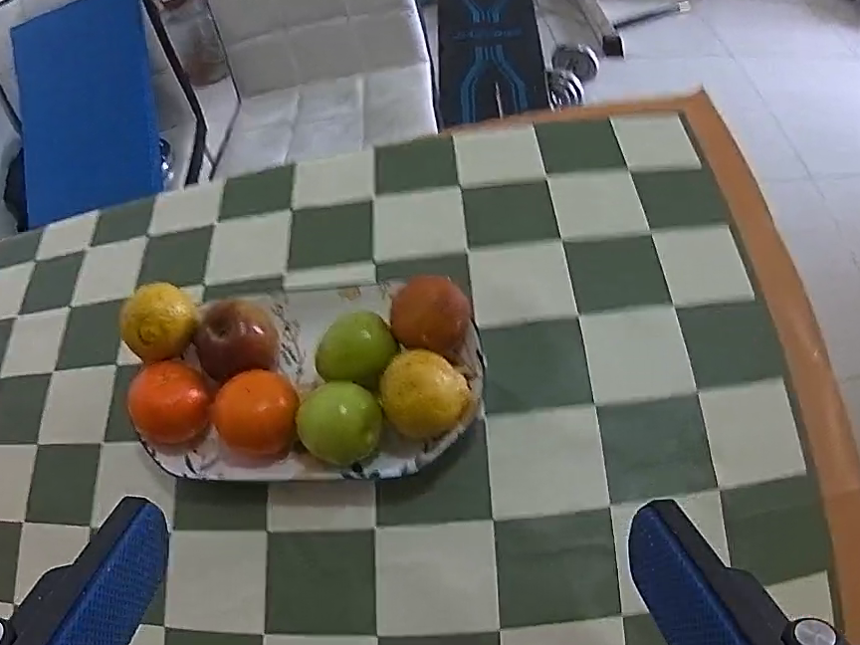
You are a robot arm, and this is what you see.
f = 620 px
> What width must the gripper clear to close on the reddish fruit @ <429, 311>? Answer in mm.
55 millimeters.
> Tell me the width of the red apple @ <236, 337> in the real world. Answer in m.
0.061 meters.
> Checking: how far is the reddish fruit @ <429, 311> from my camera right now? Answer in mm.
403 millimeters.
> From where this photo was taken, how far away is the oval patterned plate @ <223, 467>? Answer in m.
0.422 meters.
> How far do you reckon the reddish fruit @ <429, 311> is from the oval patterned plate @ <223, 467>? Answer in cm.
18.4 centimeters.
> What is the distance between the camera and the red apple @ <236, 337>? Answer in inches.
16.8 inches.
